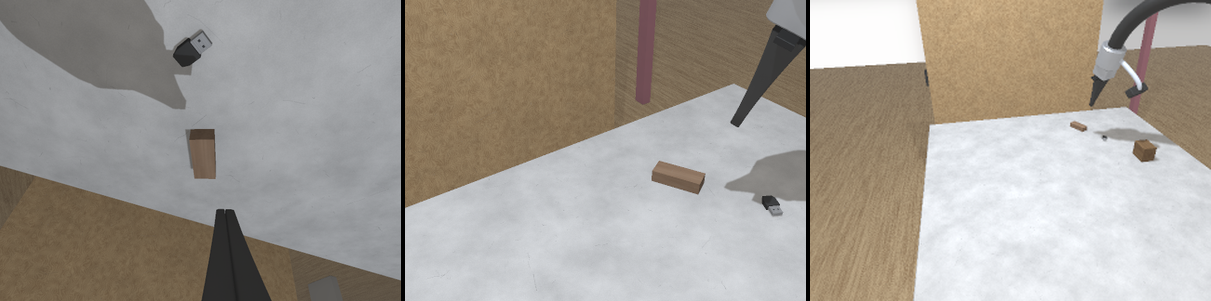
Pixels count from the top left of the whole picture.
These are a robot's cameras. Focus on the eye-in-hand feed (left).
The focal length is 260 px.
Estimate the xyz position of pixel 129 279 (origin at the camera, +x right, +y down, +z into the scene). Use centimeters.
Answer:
(-17.5, 32.0, 63.6)

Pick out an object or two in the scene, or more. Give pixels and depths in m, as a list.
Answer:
- block (203, 153): 0.261 m
- USB stick (192, 49): 0.194 m

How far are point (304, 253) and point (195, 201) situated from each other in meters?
2.345

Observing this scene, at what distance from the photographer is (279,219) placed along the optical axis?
37.3 cm

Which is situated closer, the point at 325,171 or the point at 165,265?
the point at 325,171

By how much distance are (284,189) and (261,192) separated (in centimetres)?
2.9

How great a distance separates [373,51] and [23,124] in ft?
1.087

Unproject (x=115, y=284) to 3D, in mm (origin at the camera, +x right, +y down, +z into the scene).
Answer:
(-205, 323, 615)

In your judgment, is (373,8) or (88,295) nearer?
(373,8)

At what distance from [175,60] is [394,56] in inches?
6.64

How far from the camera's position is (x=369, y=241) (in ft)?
1.317

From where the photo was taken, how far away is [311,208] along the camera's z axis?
1.137ft

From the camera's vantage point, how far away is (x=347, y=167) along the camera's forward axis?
0.284 m

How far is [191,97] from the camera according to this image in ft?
0.764

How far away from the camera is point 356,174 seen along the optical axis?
0.292m

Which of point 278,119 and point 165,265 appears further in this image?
point 165,265

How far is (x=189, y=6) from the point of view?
0.179 m

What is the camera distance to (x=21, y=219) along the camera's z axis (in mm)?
620
